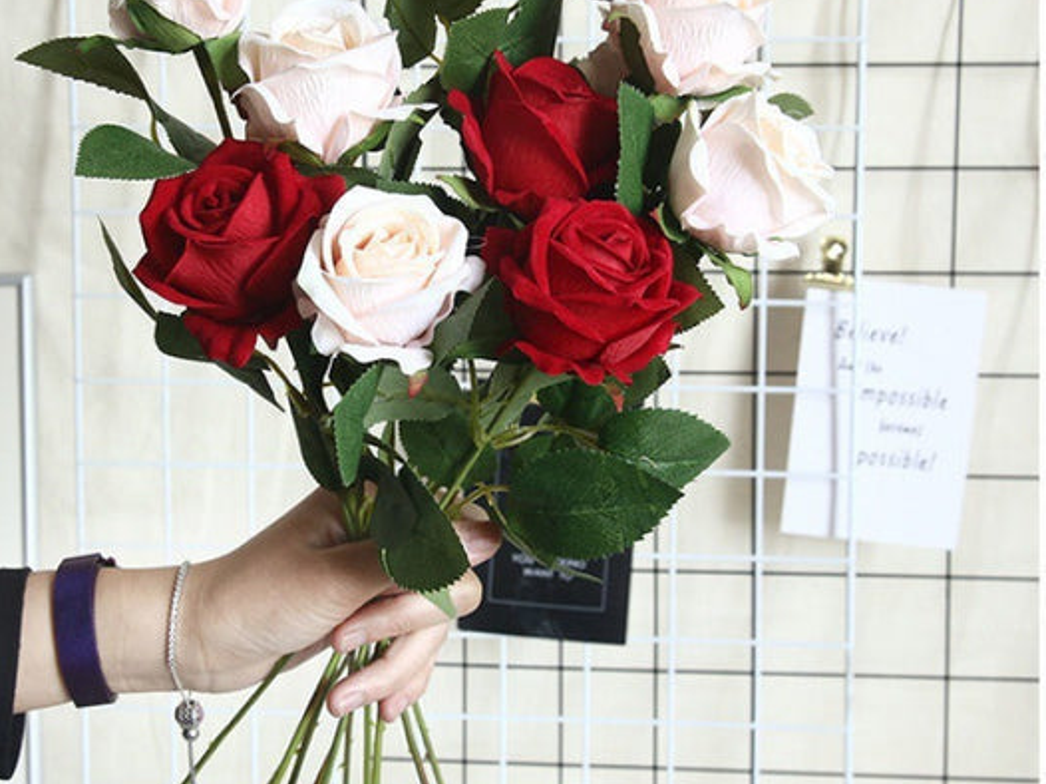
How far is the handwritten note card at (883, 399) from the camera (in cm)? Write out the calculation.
Opposite edges: (898, 283), (869, 543)
Actual size ≈ 22.3 cm
Size in the image = √((898 - 869)² + (543 - 283)²) = 262 px
Focal length ≈ 1250 px
Distance = focal length × actual size / size in the image = 1250 × 22.3 / 262 = 106.4 cm
